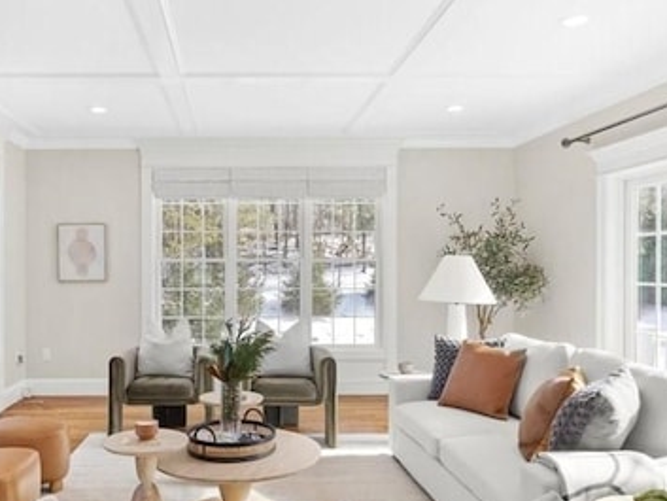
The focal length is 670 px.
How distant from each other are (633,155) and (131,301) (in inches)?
173

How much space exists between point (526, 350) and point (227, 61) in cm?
246

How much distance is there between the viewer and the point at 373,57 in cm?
417

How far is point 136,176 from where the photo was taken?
6384mm

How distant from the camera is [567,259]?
564 cm

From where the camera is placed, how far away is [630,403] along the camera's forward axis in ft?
8.83

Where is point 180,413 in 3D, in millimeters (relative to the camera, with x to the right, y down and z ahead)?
(-1174, 1243, 4988)

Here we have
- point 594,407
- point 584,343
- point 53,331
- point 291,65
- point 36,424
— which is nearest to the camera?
point 594,407

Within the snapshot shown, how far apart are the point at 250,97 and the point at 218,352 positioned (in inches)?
92.7

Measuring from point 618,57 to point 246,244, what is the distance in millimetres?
3564

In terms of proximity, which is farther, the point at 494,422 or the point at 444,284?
the point at 444,284

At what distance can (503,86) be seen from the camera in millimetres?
4925

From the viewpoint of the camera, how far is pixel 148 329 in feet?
19.5

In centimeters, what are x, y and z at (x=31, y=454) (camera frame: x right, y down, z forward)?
(-147, 99, 307)

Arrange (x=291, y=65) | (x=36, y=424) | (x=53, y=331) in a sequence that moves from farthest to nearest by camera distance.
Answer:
(x=53, y=331)
(x=291, y=65)
(x=36, y=424)

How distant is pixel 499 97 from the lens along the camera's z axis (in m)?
5.24

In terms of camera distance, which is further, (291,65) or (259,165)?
(259,165)

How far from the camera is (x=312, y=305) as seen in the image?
21.7 feet

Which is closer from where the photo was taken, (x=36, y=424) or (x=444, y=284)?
(x=36, y=424)

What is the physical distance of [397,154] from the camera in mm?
6690

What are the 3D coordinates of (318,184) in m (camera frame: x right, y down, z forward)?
(-0.17, -0.63, 6.54)

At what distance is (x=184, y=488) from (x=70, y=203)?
3.59 m

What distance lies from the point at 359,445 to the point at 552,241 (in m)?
2.47
